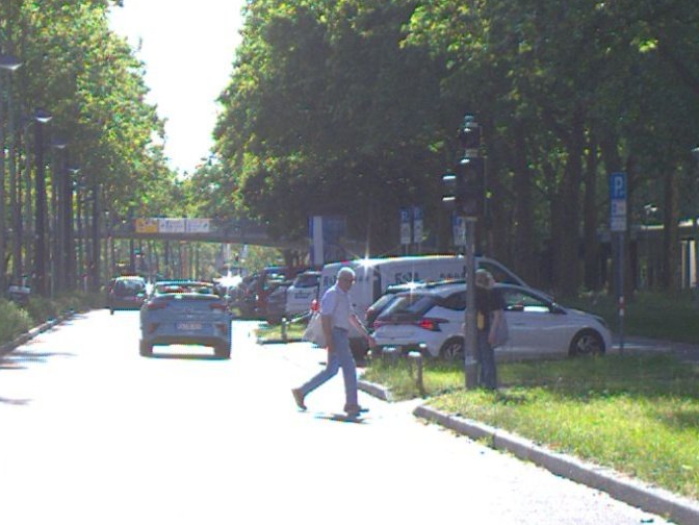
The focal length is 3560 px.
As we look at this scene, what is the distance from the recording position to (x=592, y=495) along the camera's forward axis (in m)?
24.7

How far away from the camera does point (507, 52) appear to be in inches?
3069

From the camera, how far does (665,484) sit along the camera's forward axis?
23827mm

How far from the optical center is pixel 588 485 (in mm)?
25740
